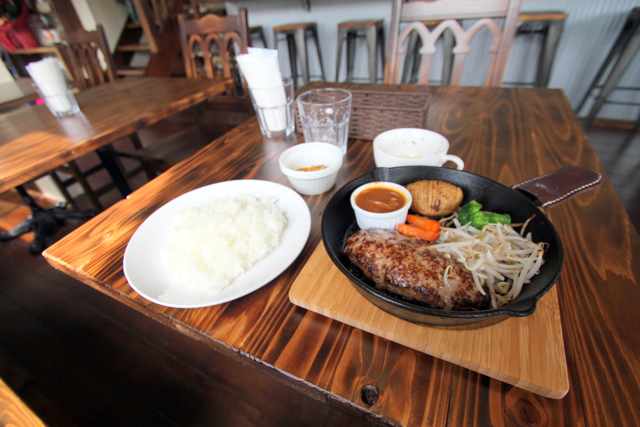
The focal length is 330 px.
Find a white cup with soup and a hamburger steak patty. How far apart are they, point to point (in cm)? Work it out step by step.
White cup with soup: at (412, 148), depth ≈ 42.4 cm
Hamburger steak patty: at (413, 271), depth ≈ 26.8 cm
Offset in the image plane ≈ 13.7 cm
Depth offset = 42.4 - 26.8 = 15.6 cm
Straight-line distance = √(offset in the image plane² + depth offset²) = √(13.7² + 15.6²) = 20.8 cm
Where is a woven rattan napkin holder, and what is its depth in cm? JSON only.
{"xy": [383, 112], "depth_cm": 47.4}
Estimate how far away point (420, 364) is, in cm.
24.1
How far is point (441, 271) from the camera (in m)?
0.267
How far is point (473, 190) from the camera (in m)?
0.331
